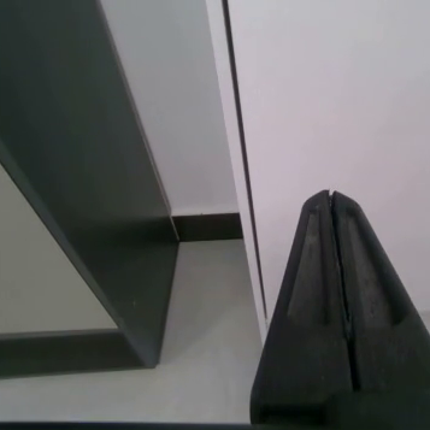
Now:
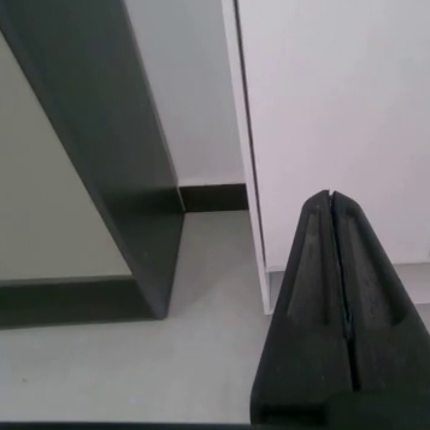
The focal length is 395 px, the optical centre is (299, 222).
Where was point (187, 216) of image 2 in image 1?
[181, 245]
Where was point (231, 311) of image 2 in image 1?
[229, 356]
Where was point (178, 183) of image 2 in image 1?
[172, 213]
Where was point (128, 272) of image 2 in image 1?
[114, 325]
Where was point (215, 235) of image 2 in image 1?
[211, 267]
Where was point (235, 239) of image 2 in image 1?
[233, 271]
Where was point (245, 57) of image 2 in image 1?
[245, 109]
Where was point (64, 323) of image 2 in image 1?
[46, 372]
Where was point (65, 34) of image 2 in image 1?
[33, 73]
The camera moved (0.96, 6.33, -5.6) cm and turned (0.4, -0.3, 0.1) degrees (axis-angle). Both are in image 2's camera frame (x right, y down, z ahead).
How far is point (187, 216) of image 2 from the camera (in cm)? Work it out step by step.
Same point in image 1: (181, 245)
Lens distortion: small
Corrected for the turn = (181, 245) rotated by (-0.4, 0.3, -0.1) degrees = (183, 248)
Shift in y = 248 − 216 = 32 px
Pixels from centre = 248 − 222 = 26 px
Depth = (focal length × move down − pixels from centre × move ahead) / shift = (395 × 6.33 − 26 × (-5.6)) / 32 = (2500.35 − (-145.6)) / 32 = 2645.95 / 32 = 82.7 cm
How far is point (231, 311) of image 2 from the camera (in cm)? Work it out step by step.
Same point in image 1: (229, 356)
Lens distortion: small
Corrected for the turn = (229, 356) rotated by (-0.4, 0.3, -0.1) degrees = (231, 359)
Shift in y = 359 − 311 = 48 px
Pixels from centre = 359 − 222 = 137 px
Depth = (focal length × move down − pixels from centre × move ahead) / shift = (395 × 6.33 − 137 × (-5.6)) / 48 = (2500.35 − (-767.2)) / 48 = 3267.55 / 48 = 68.1 cm
